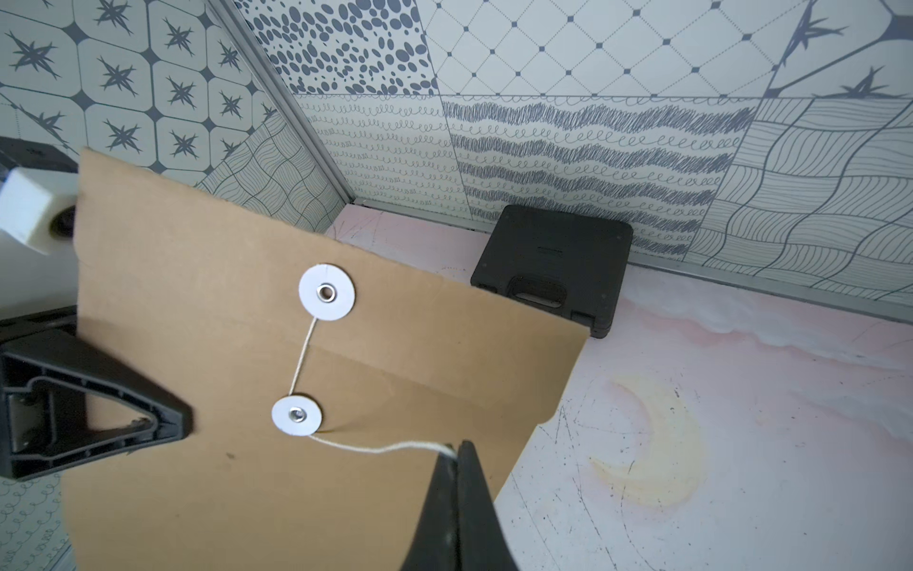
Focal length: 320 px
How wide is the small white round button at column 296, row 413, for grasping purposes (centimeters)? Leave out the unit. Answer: 2.4
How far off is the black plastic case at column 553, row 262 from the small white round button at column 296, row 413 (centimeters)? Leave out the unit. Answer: 45.8
